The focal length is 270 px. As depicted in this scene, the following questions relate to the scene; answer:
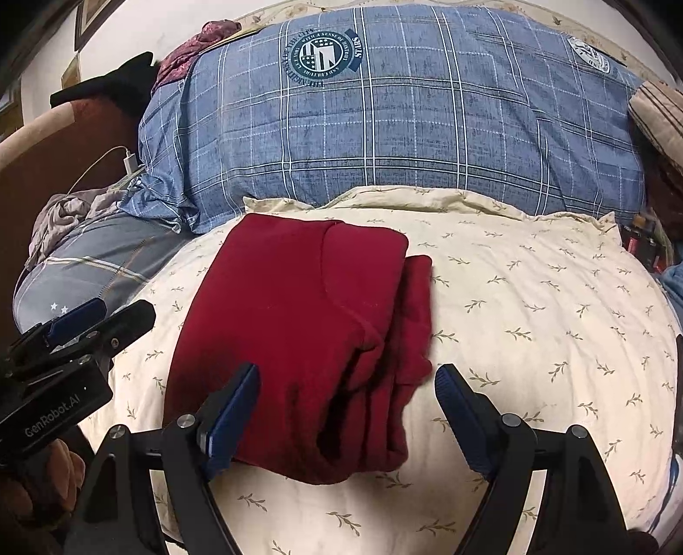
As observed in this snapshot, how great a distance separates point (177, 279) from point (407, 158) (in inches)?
16.38

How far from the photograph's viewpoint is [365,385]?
0.500 ft

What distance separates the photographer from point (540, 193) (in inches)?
13.76

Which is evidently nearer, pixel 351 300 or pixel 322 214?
pixel 351 300

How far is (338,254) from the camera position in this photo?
0.213 metres

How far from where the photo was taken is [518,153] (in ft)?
1.112

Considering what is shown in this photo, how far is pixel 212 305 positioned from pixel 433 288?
205 mm

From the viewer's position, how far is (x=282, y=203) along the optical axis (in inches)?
18.78

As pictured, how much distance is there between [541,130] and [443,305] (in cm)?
37.3

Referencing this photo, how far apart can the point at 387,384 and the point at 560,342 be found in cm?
16.6

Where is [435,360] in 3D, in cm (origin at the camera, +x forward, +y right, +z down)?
(19.6, 7.5, 6.6)

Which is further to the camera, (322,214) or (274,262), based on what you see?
(322,214)

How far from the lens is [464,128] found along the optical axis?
36.1 centimetres

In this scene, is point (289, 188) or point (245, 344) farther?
point (289, 188)

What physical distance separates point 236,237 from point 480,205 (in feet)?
1.236

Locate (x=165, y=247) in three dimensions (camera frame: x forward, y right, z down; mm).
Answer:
(479, -378, -70)

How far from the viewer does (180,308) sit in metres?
0.302

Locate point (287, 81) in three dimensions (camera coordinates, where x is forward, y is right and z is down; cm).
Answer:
(40.2, -10.4, -37.8)

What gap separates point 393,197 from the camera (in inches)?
16.46

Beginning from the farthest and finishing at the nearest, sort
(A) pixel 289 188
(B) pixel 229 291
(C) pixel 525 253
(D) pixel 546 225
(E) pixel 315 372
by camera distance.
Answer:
(A) pixel 289 188 > (D) pixel 546 225 > (C) pixel 525 253 > (B) pixel 229 291 > (E) pixel 315 372

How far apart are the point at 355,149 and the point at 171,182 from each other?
0.424 metres

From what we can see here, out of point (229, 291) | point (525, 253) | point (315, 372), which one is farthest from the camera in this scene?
point (525, 253)

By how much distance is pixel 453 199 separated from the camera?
0.405m
